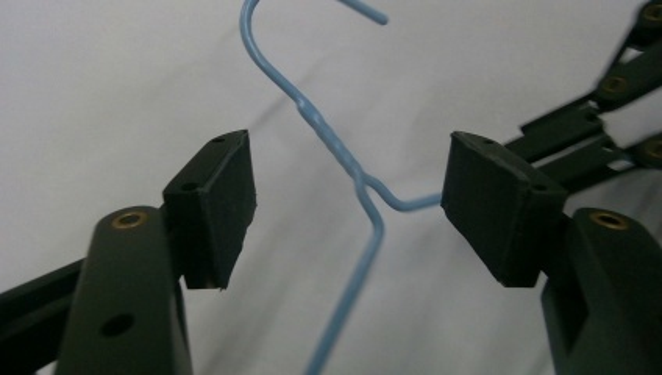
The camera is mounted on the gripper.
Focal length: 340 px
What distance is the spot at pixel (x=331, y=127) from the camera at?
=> It's 6.9 in away.
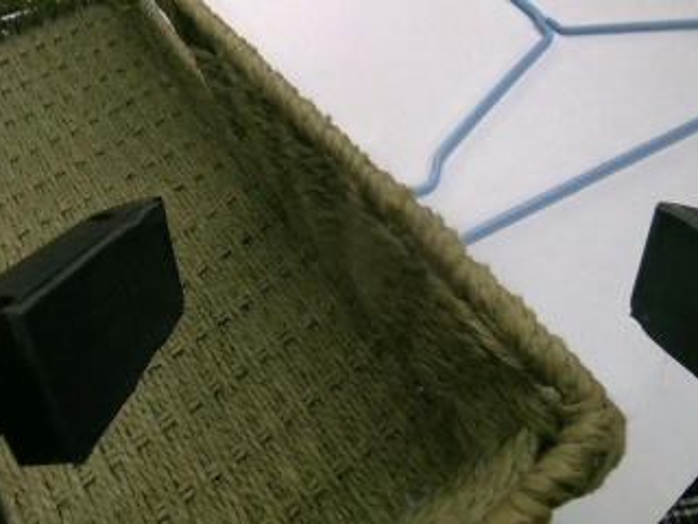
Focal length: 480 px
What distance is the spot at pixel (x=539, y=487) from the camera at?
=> It's 2.8 in away.
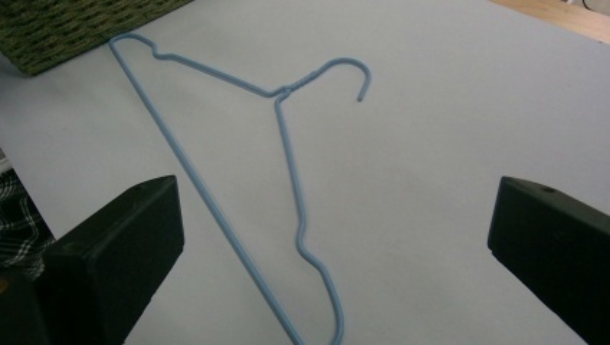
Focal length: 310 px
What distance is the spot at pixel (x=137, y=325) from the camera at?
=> It's 7.9 in away.
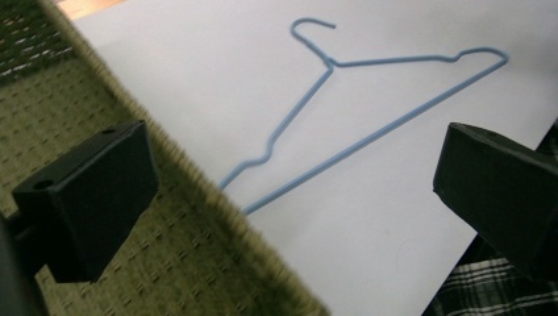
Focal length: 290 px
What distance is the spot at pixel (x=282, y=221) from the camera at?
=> It's 9.0 in away.
